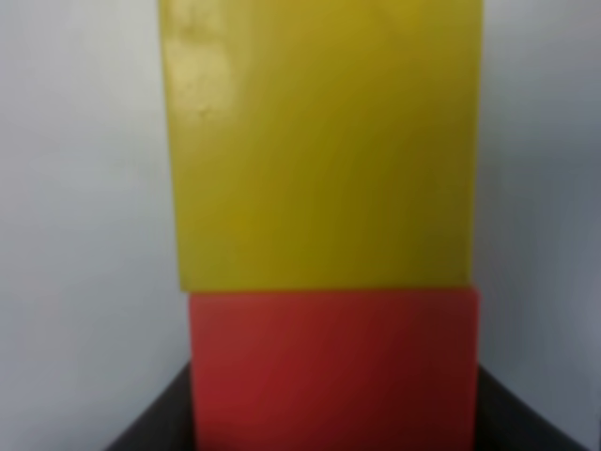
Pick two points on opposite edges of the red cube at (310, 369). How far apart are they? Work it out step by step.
True span ≈ 4.0 cm
Opposite edges: (192, 369), (475, 369)
Span in pixels = 475 − 192 = 283 px
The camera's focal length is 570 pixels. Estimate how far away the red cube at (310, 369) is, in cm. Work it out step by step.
Distance = focal length × true span ÷ span in pixels = 570 × 4.0 ÷ 283 = 8.1 cm
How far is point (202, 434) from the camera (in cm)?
8.4
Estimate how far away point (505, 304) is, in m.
0.123
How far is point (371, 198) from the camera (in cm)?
7.6
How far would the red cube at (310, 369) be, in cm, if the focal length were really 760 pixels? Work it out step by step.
Distance = focal length × true span ÷ span in pixels = 760 × 4.0 ÷ 283 = 10.7 cm
